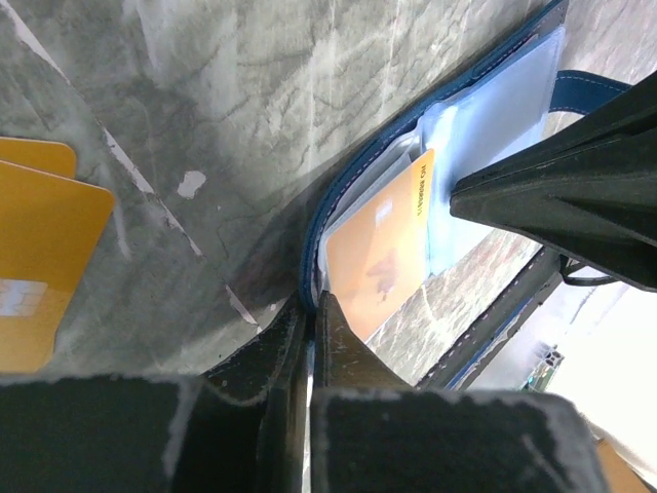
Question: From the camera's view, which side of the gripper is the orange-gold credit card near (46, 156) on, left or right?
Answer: left

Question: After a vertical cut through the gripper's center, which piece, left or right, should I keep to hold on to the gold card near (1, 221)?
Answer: left

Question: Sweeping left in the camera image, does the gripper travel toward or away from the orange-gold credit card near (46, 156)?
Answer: toward

